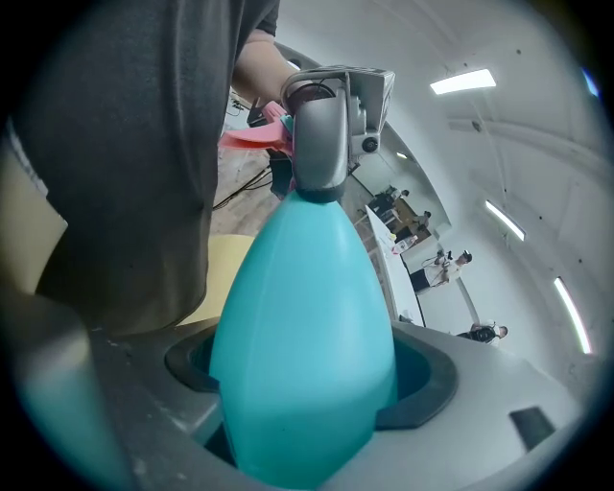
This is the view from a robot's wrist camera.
Which is nearer to us in this shot, point (430,175) or point (225,268)?
Answer: Point (225,268)
Which is nearer to us in this shot, point (208,247) or point (406,243)?
Answer: Point (208,247)
Which is nearer to us in this shot, point (208,285) or point (226,242)?
Answer: Point (208,285)
